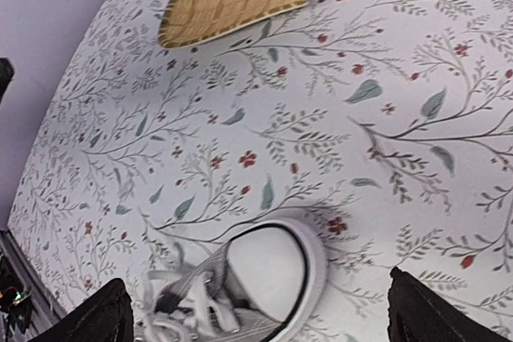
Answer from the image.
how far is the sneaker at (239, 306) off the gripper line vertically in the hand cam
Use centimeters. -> down: 10.5 centimetres
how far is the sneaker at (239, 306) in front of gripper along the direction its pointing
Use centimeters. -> 6.7 centimetres
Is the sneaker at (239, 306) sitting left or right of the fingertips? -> left
